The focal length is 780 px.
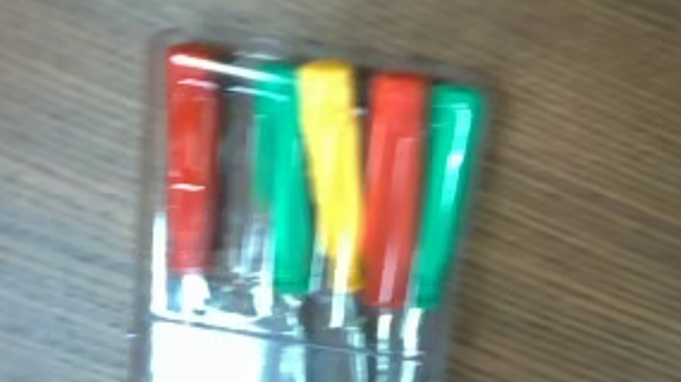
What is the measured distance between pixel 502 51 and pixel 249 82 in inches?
2.25

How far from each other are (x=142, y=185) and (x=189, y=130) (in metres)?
0.02

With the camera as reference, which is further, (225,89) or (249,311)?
(249,311)

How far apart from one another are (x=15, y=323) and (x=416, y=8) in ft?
0.43

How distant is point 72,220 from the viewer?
0.655 ft

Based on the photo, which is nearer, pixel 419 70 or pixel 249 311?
pixel 419 70

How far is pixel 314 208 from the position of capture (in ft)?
0.59

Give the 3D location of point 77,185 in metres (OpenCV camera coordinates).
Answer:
(-0.063, -0.002, 0.197)

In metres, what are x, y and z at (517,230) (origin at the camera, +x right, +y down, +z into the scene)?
(0.042, 0.009, 0.183)

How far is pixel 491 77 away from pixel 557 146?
0.074 ft

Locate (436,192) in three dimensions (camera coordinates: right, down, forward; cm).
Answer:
(2.1, 0.0, 17.0)

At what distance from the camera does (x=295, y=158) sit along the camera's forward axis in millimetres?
175

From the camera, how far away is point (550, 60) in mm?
170

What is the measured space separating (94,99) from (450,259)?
0.09 metres

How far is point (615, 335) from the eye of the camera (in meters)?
0.19

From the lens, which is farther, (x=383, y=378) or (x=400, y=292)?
(x=383, y=378)

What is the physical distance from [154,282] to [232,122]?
4.9cm

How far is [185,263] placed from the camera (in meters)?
0.20

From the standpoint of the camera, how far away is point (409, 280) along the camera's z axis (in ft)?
0.58

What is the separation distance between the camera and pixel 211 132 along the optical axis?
18.1 cm

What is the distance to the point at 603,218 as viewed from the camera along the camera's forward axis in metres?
0.18
